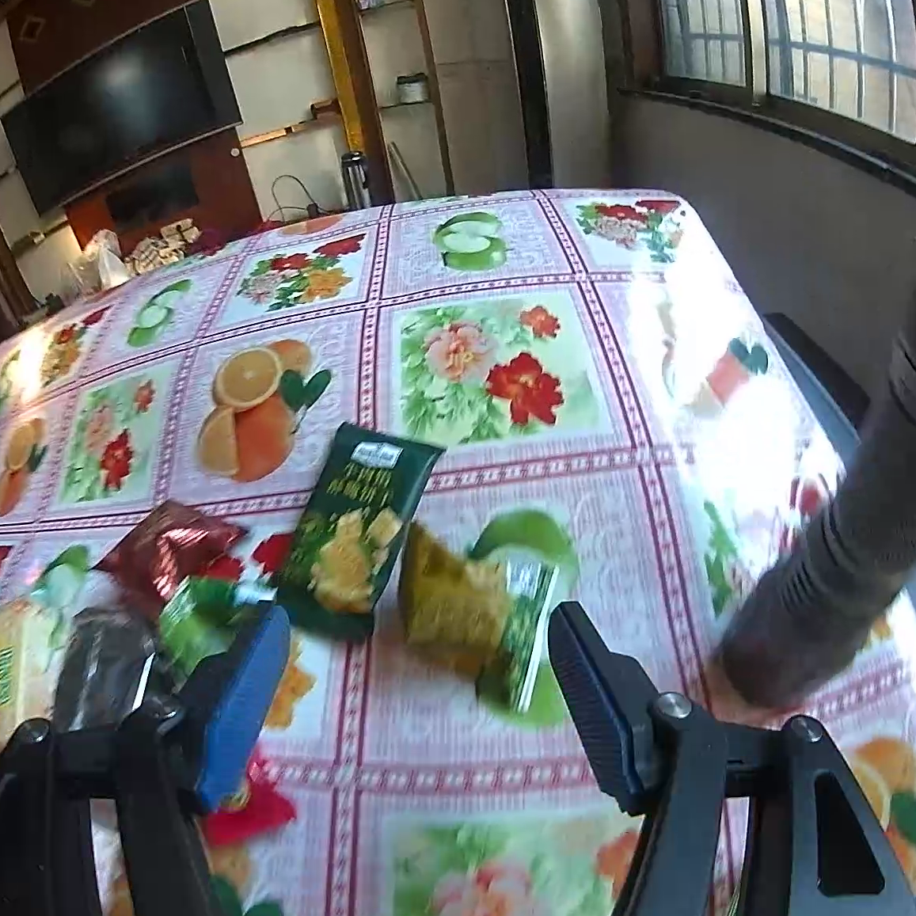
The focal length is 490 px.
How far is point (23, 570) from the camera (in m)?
0.23
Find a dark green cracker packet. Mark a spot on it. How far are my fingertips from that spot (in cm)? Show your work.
Where the fingertips would meet: pixel (422, 615), depth ~ 12.9 cm
Dark green cracker packet: pixel (351, 533), depth ~ 19.5 cm
Ahead = object depth - fingertip depth = 19.5 - 12.9 = 6.6 cm
Right of the fingertips ~ -2.8 cm
Down from the fingertips ~ -1.5 cm
Total distance = sqrt(ahead**2 + right**2 + down**2) = sqrt(6.6**2 + (-2.8)**2 + (-1.5)**2) = 7.3 cm
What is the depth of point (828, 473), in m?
0.17
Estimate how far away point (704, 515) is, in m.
0.18
